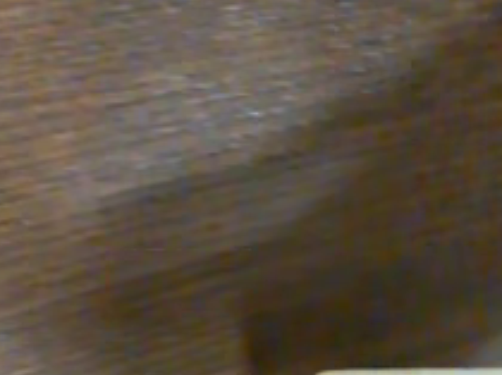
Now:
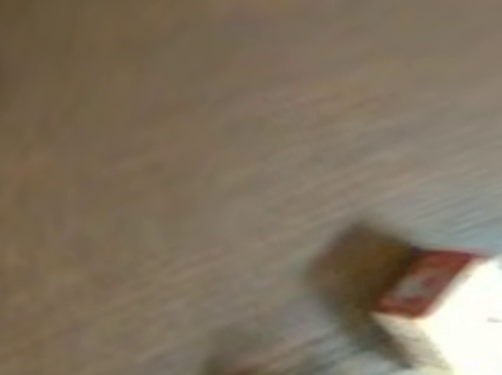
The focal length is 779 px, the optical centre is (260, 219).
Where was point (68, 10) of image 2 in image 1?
out of view
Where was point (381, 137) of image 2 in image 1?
out of view
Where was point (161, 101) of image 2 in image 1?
out of view
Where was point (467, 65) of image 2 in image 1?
out of view
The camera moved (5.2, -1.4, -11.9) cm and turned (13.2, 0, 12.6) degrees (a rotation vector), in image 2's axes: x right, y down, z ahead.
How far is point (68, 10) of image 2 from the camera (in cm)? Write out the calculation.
In image 1: out of view, so can't triangulate
Depth by eye ~ 21.4 cm
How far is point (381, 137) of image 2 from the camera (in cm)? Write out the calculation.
In image 1: out of view, so can't triangulate
Depth by eye ~ 25.4 cm
